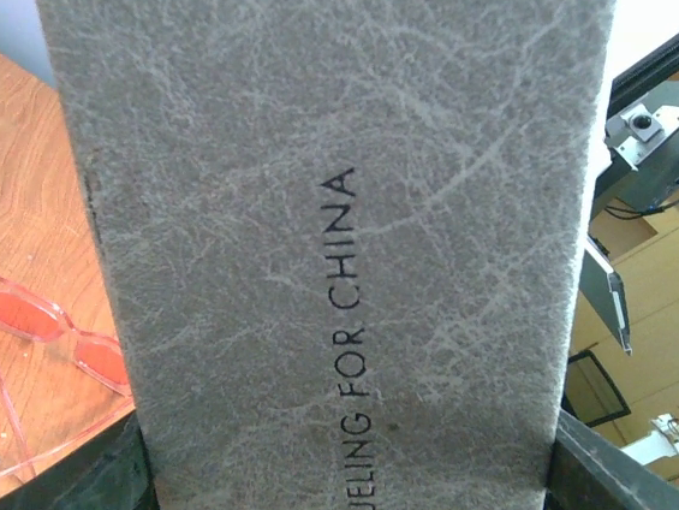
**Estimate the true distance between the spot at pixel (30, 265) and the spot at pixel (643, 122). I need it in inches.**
35.5 in

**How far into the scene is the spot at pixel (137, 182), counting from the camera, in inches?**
2.4 in

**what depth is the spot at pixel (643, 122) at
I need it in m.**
0.785 m

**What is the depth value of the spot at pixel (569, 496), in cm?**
7.5 cm

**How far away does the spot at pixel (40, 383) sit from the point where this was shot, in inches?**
14.1 in

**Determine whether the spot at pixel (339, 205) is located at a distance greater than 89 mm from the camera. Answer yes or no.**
no

